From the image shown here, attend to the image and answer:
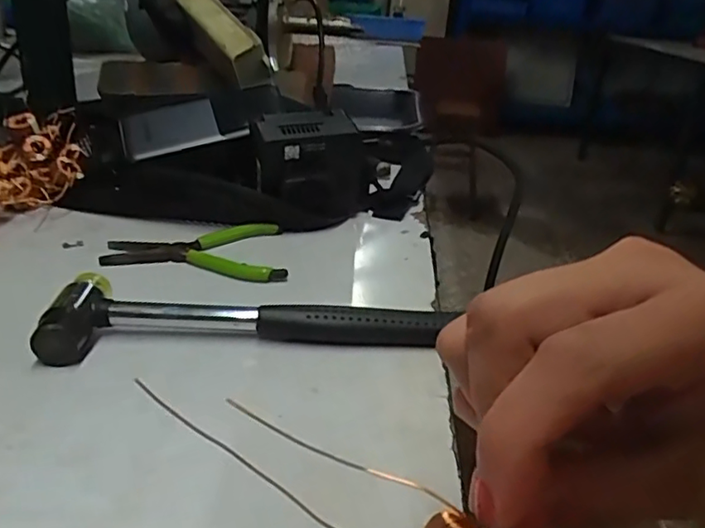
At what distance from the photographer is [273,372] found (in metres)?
0.30

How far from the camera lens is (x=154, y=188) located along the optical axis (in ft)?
1.48

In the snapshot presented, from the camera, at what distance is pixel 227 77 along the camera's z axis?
685mm

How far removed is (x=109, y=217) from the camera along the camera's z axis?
0.46 metres

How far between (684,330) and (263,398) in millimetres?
189

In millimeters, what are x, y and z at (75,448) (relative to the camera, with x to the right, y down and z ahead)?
(-112, 75, 243)

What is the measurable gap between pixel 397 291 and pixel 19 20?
2.249ft

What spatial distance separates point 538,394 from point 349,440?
0.14 m

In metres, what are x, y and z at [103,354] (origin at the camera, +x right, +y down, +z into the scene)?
(-0.124, 0.045, 0.300)

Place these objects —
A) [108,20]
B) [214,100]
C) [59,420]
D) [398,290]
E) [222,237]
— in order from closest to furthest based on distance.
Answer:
1. [59,420]
2. [398,290]
3. [222,237]
4. [214,100]
5. [108,20]

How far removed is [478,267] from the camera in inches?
80.95

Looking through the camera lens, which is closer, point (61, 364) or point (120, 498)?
point (120, 498)

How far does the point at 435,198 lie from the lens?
7.973 ft

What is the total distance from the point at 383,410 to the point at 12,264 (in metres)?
0.26

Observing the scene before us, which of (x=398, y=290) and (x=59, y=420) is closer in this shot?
(x=59, y=420)

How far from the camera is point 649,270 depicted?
153mm

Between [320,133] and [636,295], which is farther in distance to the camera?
[320,133]

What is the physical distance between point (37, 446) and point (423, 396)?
16.7 cm

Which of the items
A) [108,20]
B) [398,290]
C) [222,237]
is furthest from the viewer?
[108,20]

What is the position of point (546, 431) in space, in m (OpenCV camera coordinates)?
(0.042, 0.036, 0.130)

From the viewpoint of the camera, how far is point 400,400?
28.4 cm

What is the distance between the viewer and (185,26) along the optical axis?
62.7cm

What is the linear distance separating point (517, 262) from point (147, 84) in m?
1.86
